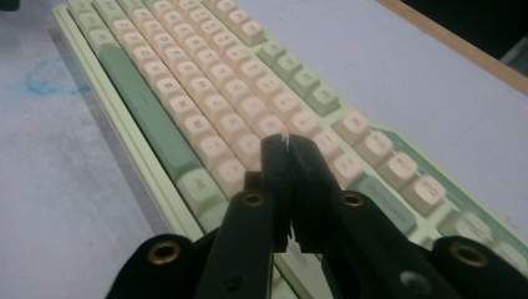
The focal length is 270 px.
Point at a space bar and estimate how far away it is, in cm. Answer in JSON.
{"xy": [177, 157], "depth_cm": 14.7}
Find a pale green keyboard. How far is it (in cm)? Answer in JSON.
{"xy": [202, 85], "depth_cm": 18.0}
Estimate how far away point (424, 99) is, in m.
0.264
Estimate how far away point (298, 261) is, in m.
0.124
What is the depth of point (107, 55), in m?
0.185
